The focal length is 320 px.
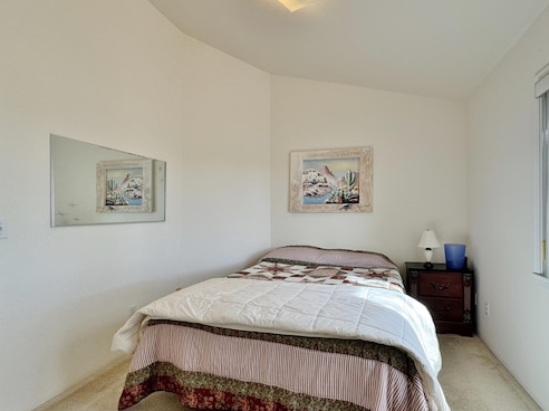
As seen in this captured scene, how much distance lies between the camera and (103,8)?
2432 mm

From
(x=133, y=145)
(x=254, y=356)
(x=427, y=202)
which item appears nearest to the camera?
(x=254, y=356)

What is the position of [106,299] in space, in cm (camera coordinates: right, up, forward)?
(-123, -70, 245)

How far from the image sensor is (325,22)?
232cm

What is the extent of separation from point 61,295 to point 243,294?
1.17 metres

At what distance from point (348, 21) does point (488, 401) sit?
2.60 metres

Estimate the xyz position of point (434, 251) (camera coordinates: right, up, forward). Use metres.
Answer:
(1.72, -0.49, 3.22)

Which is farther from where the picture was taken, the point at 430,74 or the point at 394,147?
the point at 394,147

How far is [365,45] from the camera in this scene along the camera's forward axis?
2.50m

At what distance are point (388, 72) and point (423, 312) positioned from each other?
2189 millimetres

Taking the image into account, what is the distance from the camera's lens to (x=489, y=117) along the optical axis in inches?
97.8

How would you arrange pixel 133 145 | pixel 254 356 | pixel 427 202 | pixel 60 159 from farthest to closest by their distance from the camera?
pixel 427 202 → pixel 133 145 → pixel 60 159 → pixel 254 356

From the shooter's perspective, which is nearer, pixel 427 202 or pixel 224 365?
pixel 224 365

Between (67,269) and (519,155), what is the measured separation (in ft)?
9.97

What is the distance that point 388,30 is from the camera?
2.20m

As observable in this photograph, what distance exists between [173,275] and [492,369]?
280 centimetres

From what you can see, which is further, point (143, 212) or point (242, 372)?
point (143, 212)

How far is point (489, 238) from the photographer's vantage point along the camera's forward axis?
8.11 ft

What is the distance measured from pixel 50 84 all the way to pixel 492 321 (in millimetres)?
3521

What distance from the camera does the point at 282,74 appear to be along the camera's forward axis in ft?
12.3

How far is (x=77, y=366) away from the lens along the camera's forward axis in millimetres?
2197

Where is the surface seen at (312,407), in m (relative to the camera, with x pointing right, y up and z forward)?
(0.19, -0.96, 1.47)

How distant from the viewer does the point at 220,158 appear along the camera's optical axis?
3555 mm
